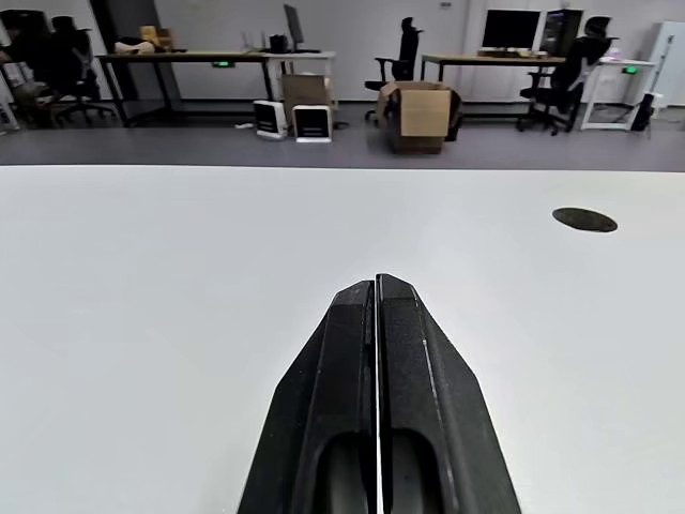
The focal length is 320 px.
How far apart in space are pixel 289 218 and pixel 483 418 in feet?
1.034

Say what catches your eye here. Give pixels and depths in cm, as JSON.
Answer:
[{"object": "dark round grommet", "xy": [583, 217], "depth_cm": 35.1}]

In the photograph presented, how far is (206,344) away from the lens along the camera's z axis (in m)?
0.213

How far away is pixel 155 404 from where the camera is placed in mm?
180

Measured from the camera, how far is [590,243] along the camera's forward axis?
31.4 cm

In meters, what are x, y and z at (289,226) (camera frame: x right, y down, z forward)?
(-0.066, -0.050, 0.334)

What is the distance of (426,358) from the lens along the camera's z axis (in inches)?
2.49

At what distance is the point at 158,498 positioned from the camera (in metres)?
0.144

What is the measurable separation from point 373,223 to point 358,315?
0.901 ft

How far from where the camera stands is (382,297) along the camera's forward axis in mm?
79

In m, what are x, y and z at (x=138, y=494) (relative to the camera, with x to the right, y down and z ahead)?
(-0.097, 0.099, 0.146)

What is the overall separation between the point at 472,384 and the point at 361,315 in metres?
0.027

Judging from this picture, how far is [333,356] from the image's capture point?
2.55 inches

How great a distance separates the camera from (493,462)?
2.07 inches
